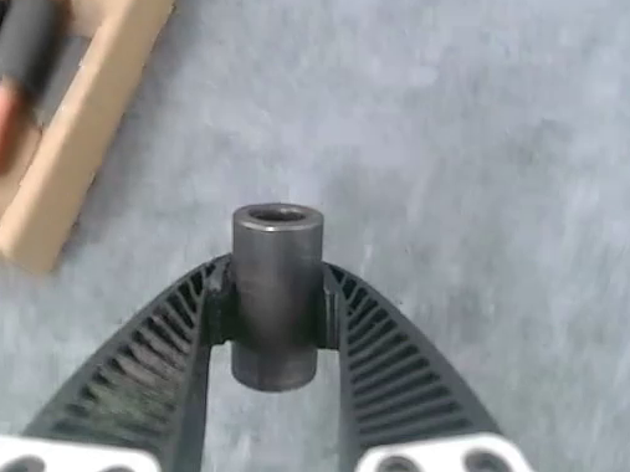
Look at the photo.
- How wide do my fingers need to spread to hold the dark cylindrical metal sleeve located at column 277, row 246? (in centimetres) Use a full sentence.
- Side to side, the width of the dark cylindrical metal sleeve located at column 277, row 246 is about 1.7 cm.
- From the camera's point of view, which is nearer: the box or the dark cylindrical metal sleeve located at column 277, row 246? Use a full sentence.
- Of the box and the dark cylindrical metal sleeve located at column 277, row 246, the lower depth value goes to the dark cylindrical metal sleeve.
